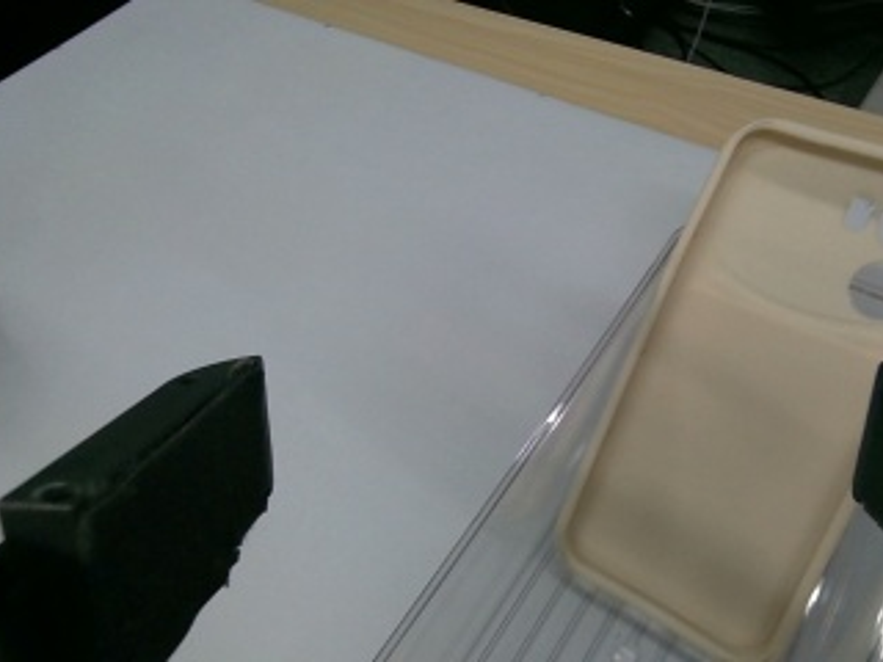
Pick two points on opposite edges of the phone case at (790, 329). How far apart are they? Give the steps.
Actual size ≈ 17.2 cm
Edge pixels: (649, 614), (882, 147)
Size in pixels = √((882 − 649)² + (614 − 147)²) = 522 px
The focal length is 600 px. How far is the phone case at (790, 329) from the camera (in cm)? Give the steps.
Distance = focal length × actual size ÷ size in pixels = 600 × 17.2 ÷ 522 = 19.8 cm
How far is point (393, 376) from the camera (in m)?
0.28
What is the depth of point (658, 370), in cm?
21.0
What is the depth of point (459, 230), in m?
0.32
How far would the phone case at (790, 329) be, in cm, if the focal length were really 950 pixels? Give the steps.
Distance = focal length × actual size ÷ size in pixels = 950 × 17.2 ÷ 522 = 31.3 cm
